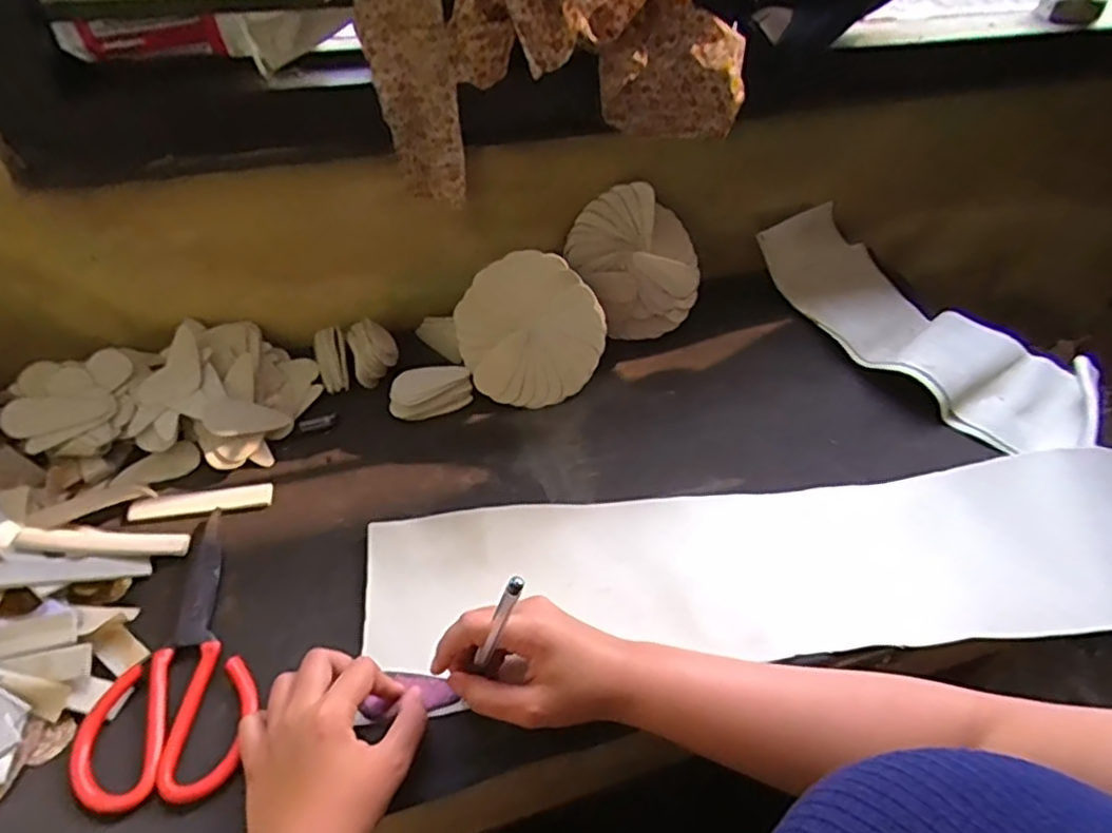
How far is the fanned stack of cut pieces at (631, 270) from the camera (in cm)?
68.4
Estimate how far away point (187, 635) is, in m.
0.443
